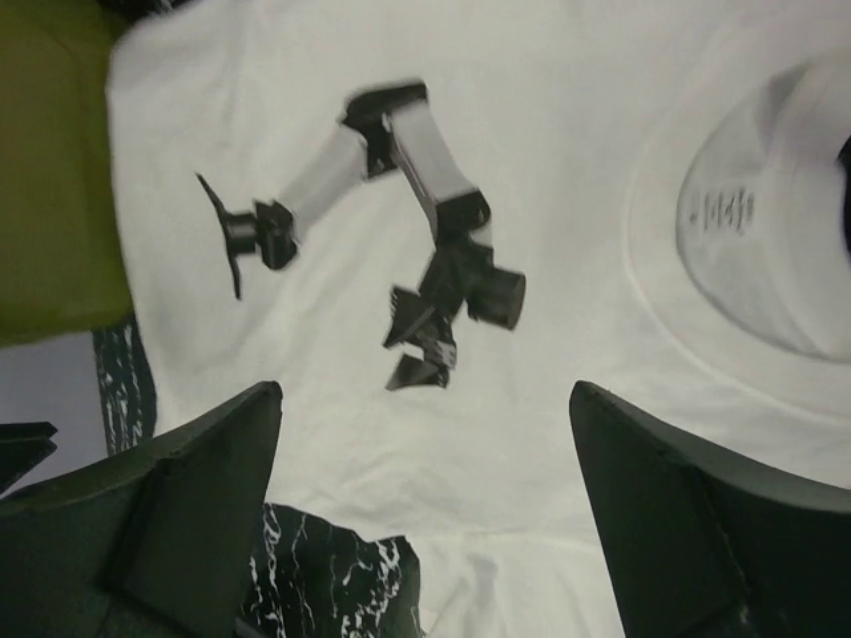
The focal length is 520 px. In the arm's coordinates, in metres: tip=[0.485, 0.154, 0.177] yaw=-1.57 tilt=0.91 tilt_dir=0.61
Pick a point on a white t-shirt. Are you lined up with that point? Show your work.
White t-shirt: at (551, 92)
Spot straight below the gripper: (615, 315)
Offset right in the image ≈ -0.040 m
Offset up in the image ≈ 0.123 m
Image right, in the arm's axes = (cos(yaw), sin(yaw)) = (cos(-1.57), sin(-1.57)) = (0.001, -1.000)
Image up, in the arm's axes = (-sin(yaw), cos(yaw)) = (1.000, 0.001)
Move = offset right × image right + offset up × image up = -0.040 × (0.001, -1.000) + 0.123 × (1.000, 0.001) = (0.123, 0.040) m
New position = tip + move = (0.485, 0.154) + (0.123, 0.040) = (0.608, 0.194) m
Distance to move = √(0.123² + 0.040²) = 0.129 m
Lined up (within 0.02 m)? 0.129 ≥ 0.02, so no
